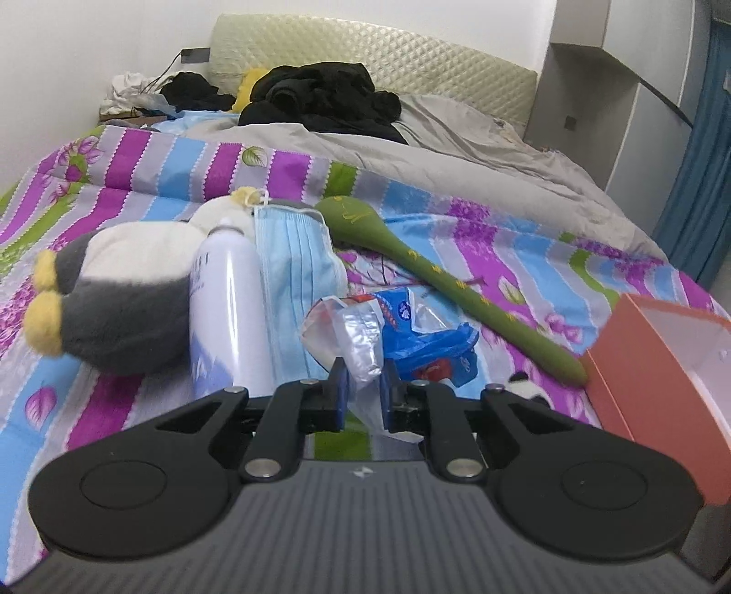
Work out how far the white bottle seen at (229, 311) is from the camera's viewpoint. 22.7cm
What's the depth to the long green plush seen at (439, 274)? 43.9cm
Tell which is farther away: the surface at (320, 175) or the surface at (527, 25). The surface at (527, 25)
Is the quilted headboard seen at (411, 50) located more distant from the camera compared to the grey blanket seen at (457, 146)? Yes
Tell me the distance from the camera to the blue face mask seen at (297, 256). 31.6cm
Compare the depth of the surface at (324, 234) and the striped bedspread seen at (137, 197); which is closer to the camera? The surface at (324, 234)
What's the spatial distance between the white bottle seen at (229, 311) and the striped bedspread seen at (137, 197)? 46.4cm
